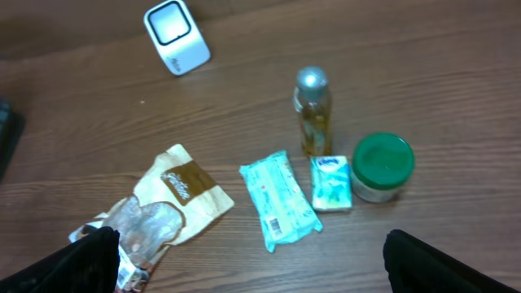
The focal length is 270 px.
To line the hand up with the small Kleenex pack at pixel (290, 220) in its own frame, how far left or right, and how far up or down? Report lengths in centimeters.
Go 4.2 cm right and 16.7 cm down.

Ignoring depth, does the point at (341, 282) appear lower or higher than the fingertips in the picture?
In the picture, the point at (341, 282) appears lower than the fingertips.

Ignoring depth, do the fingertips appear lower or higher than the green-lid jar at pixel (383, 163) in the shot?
The fingertips are lower in the shot.

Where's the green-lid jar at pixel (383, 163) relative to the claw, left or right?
right

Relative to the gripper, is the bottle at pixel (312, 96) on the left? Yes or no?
no

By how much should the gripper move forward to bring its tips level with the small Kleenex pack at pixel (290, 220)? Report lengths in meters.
Something like 0.207 m.

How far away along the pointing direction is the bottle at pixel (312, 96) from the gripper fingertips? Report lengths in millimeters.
206 mm in the pointing direction.

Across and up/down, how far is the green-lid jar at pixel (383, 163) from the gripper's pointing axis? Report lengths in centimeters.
It's 14.0 cm right and 7.1 cm down.

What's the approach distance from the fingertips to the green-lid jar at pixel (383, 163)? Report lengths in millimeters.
That'd be 191 mm.

